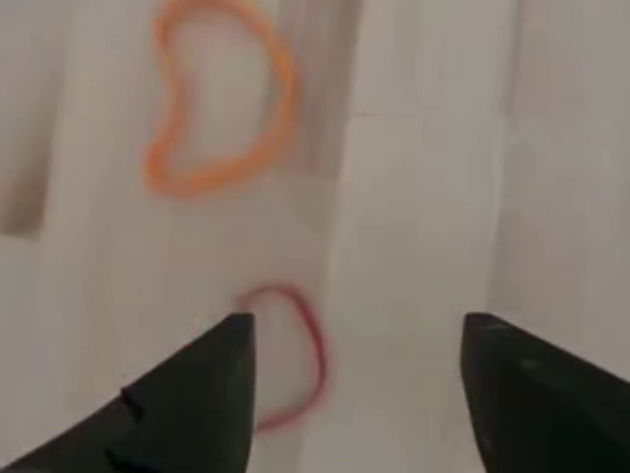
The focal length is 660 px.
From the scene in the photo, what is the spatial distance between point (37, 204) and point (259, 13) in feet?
0.304

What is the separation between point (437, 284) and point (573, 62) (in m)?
0.073

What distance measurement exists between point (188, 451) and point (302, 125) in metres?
0.142

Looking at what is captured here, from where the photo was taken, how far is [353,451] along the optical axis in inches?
7.62

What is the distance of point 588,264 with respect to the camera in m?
0.186

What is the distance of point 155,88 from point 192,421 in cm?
15.4

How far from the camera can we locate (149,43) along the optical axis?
20.4 centimetres

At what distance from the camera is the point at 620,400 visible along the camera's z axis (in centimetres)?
7.5

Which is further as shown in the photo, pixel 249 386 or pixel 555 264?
pixel 555 264

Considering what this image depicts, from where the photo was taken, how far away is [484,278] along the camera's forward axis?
0.189 meters

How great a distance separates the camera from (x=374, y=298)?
0.194 metres

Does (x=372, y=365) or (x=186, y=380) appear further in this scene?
(x=372, y=365)

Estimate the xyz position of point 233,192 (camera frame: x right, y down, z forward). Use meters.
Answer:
(-0.025, -0.013, 0.199)

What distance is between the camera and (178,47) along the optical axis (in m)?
0.202

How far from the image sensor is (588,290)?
0.186 meters

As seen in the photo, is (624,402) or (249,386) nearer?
(624,402)

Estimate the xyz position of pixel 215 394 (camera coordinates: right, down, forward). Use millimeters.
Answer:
(-12, 18, 76)

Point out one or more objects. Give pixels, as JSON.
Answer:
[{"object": "orange band", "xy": [219, 86]}, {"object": "red band", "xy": [288, 355]}]
